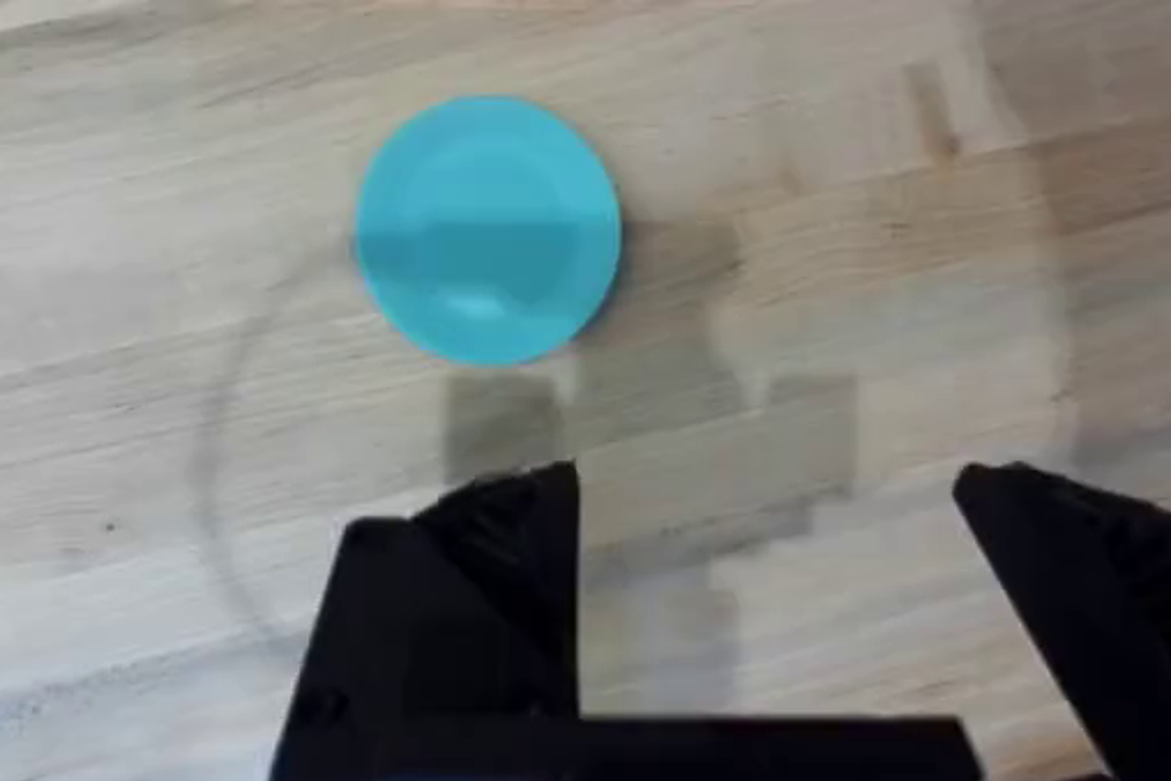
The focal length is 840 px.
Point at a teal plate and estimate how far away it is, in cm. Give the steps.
Pixel: (487, 226)
Edges: (353, 231), (621, 231)
Apparent size = 621 - 353 = 268 px
Real size ≈ 11.7 cm
Distance = focal length · real size / apparent size = 840 · 11.7 / 268 = 36.7 cm
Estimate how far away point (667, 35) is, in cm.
37.1
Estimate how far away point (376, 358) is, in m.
0.38
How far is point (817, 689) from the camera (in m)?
0.41
